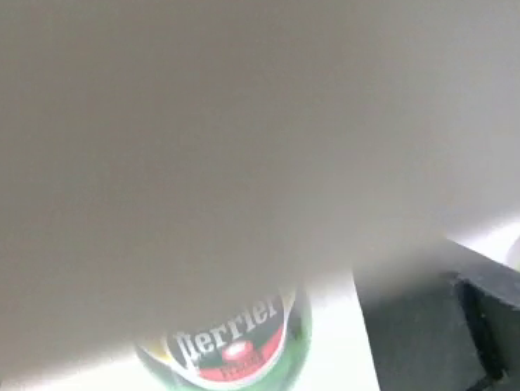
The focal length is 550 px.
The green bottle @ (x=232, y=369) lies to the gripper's right.
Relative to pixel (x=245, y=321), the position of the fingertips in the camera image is higher.
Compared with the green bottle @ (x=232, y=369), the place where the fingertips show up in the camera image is higher.
